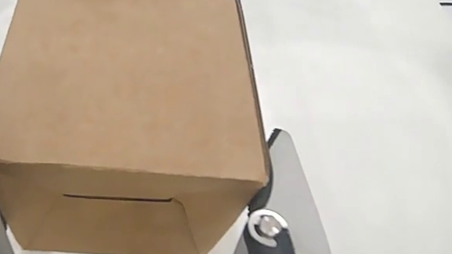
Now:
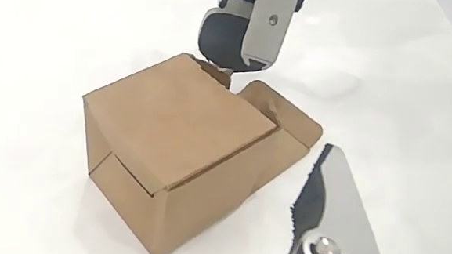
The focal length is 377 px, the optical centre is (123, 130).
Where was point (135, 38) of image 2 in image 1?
out of view
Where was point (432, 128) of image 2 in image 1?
[363, 22]
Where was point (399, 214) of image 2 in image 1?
[335, 137]
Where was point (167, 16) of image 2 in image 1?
out of view
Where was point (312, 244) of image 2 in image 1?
on the gripper
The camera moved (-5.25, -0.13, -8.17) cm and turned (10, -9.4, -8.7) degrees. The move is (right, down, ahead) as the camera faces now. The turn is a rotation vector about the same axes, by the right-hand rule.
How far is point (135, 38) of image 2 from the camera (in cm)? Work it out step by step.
Same point in image 1: out of view, so can't triangulate
Depth by eye ≈ 40.4 cm
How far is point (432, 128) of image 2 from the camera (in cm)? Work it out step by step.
Same point in image 1: (363, 22)
Lens distortion: too large to triangulate
Depth by eye ≈ 32.9 cm
